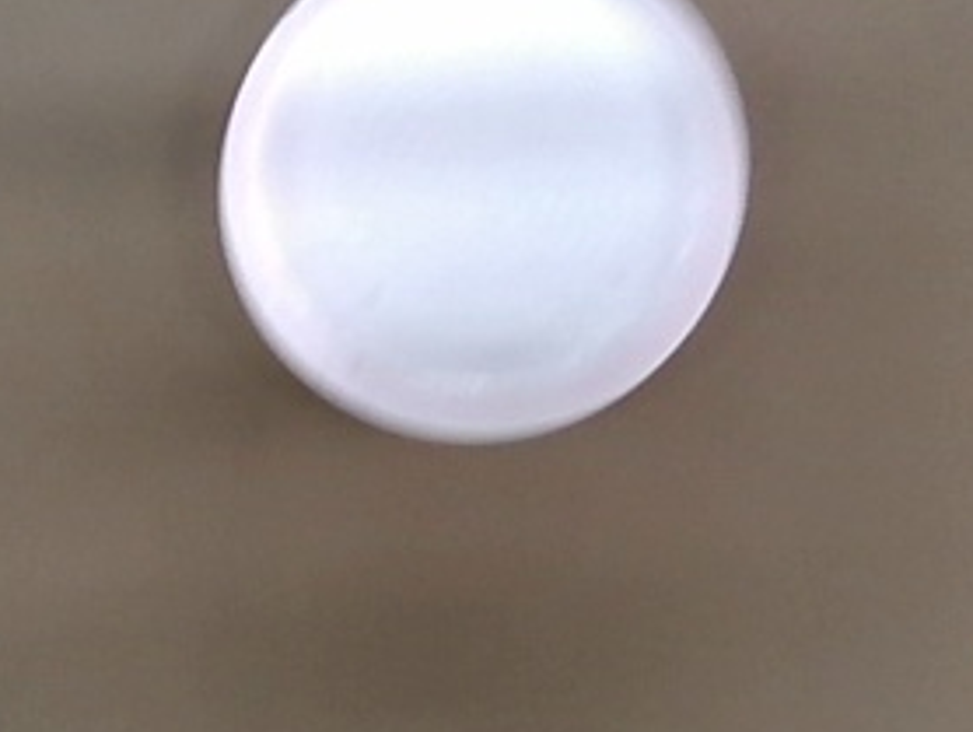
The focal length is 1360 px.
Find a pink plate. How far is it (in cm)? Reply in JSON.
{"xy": [484, 176], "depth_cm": 49.4}
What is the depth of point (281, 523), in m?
0.528
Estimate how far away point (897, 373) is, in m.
0.531
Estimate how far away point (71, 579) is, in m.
0.527
